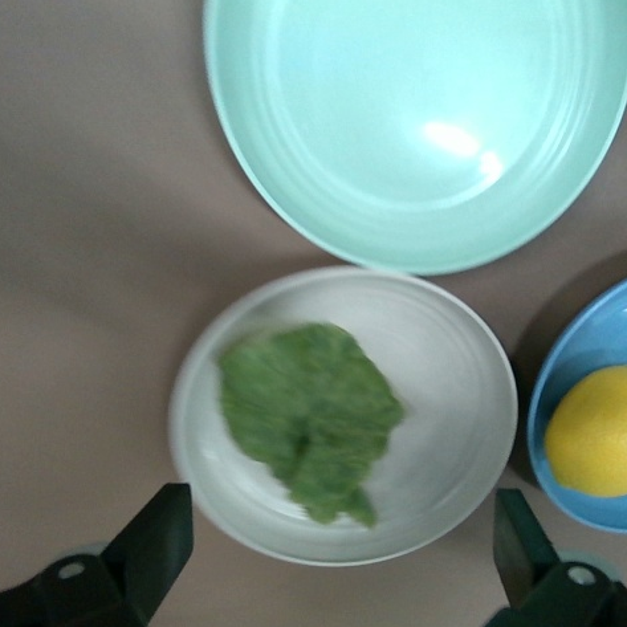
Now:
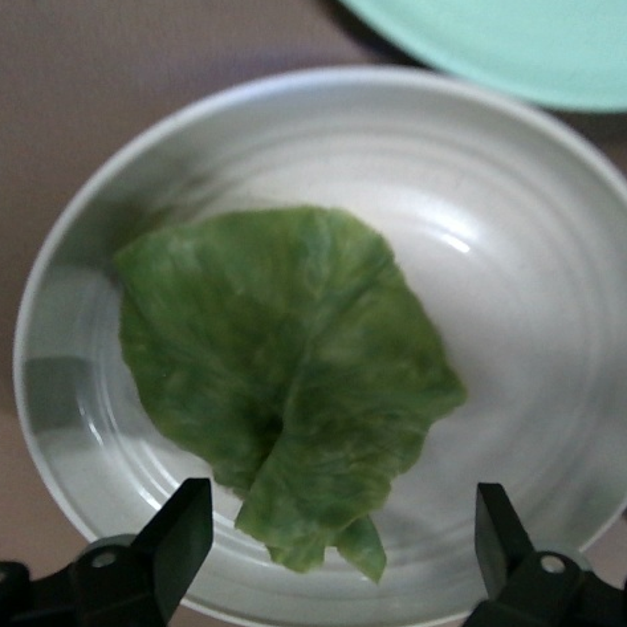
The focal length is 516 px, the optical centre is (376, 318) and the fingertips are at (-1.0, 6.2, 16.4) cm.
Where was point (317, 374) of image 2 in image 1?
[324, 409]
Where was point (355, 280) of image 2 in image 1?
[339, 358]
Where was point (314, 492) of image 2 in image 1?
[329, 475]
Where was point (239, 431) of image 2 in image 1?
[285, 445]
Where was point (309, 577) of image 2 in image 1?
[332, 531]
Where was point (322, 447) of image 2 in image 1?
[331, 448]
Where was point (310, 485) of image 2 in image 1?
[326, 471]
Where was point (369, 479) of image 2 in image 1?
[359, 464]
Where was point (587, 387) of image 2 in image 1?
[474, 402]
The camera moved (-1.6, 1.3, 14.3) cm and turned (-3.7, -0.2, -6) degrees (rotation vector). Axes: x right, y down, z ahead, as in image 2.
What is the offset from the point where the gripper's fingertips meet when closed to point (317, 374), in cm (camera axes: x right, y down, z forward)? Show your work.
Same point in image 1: (324, 409)
Lens distortion: small
With the camera's turn undone = (324, 409) rotated by (3.7, 0.2, 6) degrees = (319, 369)
Disparity in y = 369 - 374 = -5 px, too small to triangulate
Depth ≈ 15.7 cm
Right of the camera = (x - centre x) · depth / focal length = (317 - 376) · 15.7 / 516 = -1.8 cm
Down from the camera = (y - centre y) · depth / focal length = (374 - 318) · 15.7 / 516 = 1.7 cm
From the fingertips = (right, down, depth) - fingertips = (-1.8, 1.7, 15.7) - (-1.0, 6.2, 16.4) = (-0.8, -4.5, -0.7) cm
Would closing now pinch that exact spot? no
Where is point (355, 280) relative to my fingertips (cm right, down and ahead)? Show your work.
Same point in image 1: (339, 358)
Lens distortion: small
With the camera's turn undone = (339, 358) rotated by (3.7, 0.2, 6) degrees = (339, 321)
Disparity in y = 321 - 280 = 41 px
Pixels from centre = 321 - 318 = 3 px
Depth = (focal length · move down - pixels from centre · move ahead) / disparity = (516 · 1.3 - 3 · 14.3) / 41 = (670.8 - 42.9) / 41 = 627.9 / 41 = 15.3 cm
Right of the camera = (x - centre x) · depth / focal length = (355 - 376) · 15.3 / 516 = -0.6 cm
Down from the camera = (y - centre y) · depth / focal length = (280 - 318) · 15.3 / 516 = -1.1 cm
From the fingertips = (right, down, depth) - fingertips = (-0.6, -1.1, 15.3) - (-1.0, 6.2, 16.4) = (0.4, -7.3, -1.1) cm
Would closing now pinch that exact spot? no
